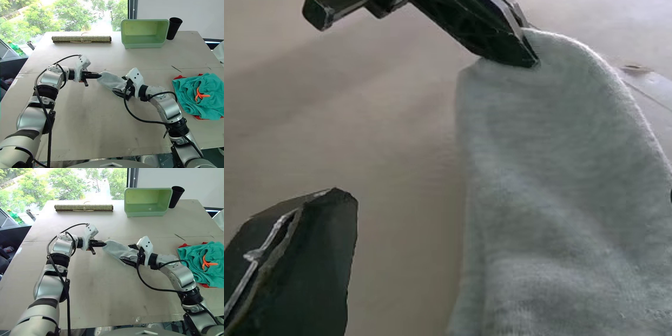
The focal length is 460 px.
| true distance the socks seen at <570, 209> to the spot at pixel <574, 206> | 0.3 cm |
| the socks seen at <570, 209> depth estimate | 16.7 cm |
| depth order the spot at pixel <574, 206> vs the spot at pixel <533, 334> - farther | the spot at pixel <574, 206> |
